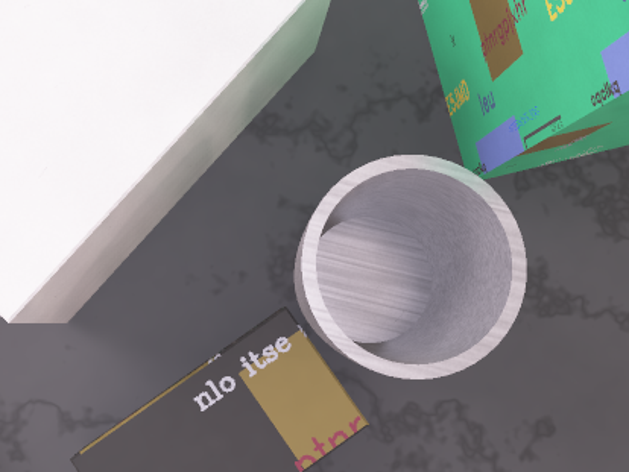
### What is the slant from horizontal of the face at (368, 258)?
0 degrees.

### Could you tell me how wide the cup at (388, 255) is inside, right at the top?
54 mm.

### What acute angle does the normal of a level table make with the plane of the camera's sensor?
82 degrees.

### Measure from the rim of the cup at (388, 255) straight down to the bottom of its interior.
84 mm.

